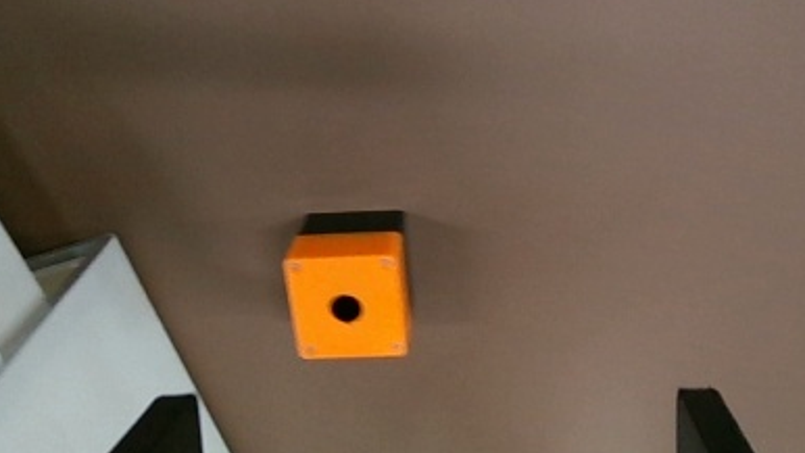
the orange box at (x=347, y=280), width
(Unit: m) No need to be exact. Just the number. 0.08
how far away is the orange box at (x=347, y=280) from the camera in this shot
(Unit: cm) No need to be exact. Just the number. 52
